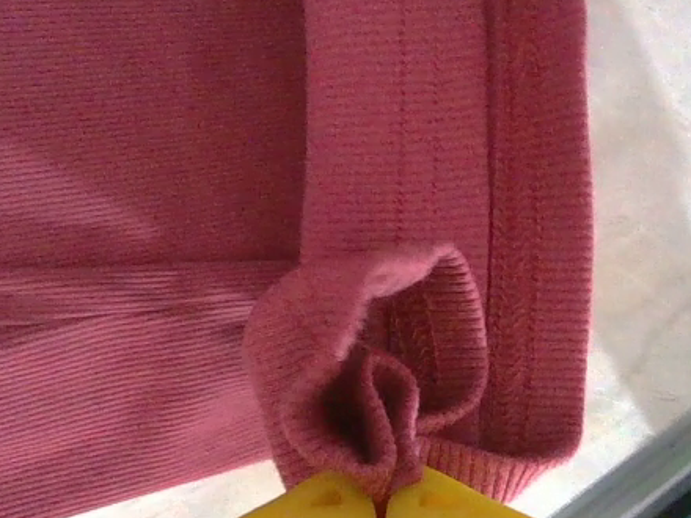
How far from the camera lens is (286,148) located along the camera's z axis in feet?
0.59

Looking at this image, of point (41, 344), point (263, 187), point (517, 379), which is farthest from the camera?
point (263, 187)

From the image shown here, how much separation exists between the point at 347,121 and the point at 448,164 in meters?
0.02

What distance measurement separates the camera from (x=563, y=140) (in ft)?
0.42

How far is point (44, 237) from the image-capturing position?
15.7 cm

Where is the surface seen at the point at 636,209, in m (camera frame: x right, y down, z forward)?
(0.118, -0.020, 0.244)

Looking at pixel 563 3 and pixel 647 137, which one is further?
pixel 647 137

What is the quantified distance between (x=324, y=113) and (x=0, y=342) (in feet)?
0.32

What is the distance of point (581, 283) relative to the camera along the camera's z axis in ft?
0.40

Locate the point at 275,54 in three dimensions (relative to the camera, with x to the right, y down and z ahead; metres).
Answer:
(-0.020, -0.059, 0.178)

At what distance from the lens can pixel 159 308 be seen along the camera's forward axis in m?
0.17

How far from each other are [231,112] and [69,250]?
0.06 m

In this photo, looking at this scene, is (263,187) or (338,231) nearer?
(338,231)

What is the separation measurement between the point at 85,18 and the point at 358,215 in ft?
0.30

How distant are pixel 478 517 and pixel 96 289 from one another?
120 millimetres

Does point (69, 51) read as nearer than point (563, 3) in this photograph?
No

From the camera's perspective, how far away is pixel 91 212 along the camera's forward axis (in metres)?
0.16

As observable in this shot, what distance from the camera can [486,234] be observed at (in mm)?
130

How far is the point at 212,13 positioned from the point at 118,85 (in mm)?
33

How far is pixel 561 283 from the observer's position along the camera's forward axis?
0.12m

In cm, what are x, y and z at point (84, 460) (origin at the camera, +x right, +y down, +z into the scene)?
(-6.9, 5.3, 16.5)

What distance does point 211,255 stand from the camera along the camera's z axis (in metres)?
0.17

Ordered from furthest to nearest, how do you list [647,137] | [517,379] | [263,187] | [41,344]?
1. [647,137]
2. [263,187]
3. [41,344]
4. [517,379]
